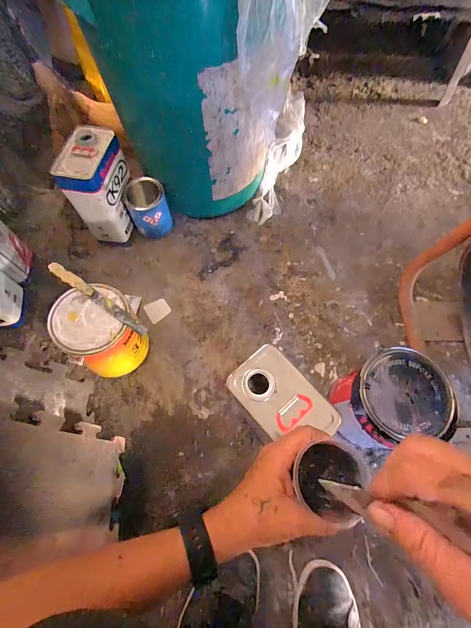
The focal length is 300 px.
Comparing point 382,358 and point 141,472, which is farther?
point 141,472

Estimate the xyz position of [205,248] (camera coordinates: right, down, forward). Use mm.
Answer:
(-88, -190, 862)

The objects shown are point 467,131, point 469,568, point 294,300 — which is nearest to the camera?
point 469,568

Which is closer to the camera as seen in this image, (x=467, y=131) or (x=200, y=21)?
(x=200, y=21)

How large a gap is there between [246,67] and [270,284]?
0.470 metres

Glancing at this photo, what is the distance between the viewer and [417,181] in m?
0.975

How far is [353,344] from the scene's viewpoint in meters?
0.750

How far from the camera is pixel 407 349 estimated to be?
522mm

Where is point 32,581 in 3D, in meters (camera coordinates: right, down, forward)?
(-0.268, 0.352, 0.392)

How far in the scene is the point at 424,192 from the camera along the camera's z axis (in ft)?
3.148

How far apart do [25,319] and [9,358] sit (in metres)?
0.301

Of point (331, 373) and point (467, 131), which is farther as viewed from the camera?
point (467, 131)

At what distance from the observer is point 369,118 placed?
1.075 meters

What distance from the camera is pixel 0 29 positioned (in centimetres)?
74.6

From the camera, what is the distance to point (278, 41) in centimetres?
48.4

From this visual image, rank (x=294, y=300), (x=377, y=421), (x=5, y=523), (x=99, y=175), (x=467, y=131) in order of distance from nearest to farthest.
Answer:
(x=5, y=523) < (x=377, y=421) < (x=99, y=175) < (x=294, y=300) < (x=467, y=131)

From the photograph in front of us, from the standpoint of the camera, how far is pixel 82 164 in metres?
0.682

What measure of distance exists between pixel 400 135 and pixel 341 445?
116.4 cm

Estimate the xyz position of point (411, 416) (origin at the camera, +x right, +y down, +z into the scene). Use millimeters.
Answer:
(287, 167, 486)

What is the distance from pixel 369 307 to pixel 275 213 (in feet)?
1.262

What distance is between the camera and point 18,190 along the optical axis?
2.701 ft

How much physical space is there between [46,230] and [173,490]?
75.3 cm

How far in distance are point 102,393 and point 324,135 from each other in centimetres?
107.1
